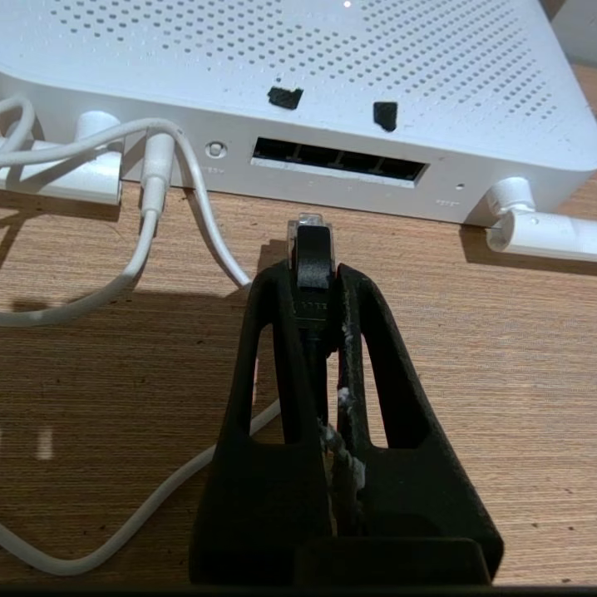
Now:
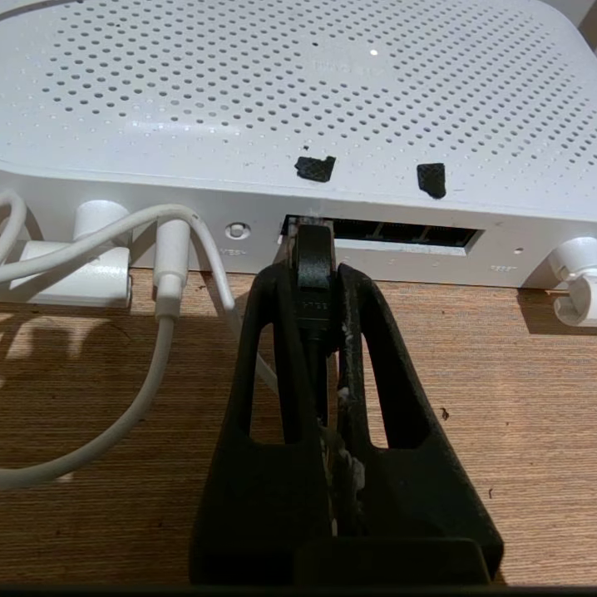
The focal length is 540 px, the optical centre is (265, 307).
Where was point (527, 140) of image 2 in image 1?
[474, 90]
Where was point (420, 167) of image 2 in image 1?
[376, 104]
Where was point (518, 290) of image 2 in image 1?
[460, 225]
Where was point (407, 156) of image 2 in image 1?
[366, 94]
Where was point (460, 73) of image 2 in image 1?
[422, 28]
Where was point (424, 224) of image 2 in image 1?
[378, 154]
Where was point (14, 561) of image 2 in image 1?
[18, 402]
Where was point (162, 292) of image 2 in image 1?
[148, 192]
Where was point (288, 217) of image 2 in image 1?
[260, 139]
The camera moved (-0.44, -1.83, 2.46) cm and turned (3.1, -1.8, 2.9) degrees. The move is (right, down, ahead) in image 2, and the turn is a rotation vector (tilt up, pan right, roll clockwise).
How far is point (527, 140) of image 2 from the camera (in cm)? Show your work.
Match in image 1: (474, 90)
Lens distortion: small
Without the rotation = (474, 90) rotated by (-3.1, 1.8, -2.9) degrees = (479, 110)
Shift in x = 479 − 527 = -48 px
Pixels from centre = 479 − 265 = 214 px
Depth = (focal length × move right − pixels from centre × move ahead) / shift = (540 × (-0.44) − 214 × 2.46) / (-48) = (-237.6 − 526.44) / (-48) = -764.04 / (-48) = 15.9 cm
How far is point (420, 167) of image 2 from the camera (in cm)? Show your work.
Match in image 1: (376, 104)
Lens distortion: small
Without the rotation = (376, 104) rotated by (-3.1, 1.8, -2.9) degrees = (382, 130)
Shift in x = 382 − 420 = -38 px
Pixels from centre = 382 − 265 = 117 px
Depth = (focal length × move right − pixels from centre × move ahead) / shift = (540 × (-0.44) − 117 × 2.46) / (-38) = (-237.6 − 287.82) / (-38) = -525.42 / (-38) = 13.8 cm
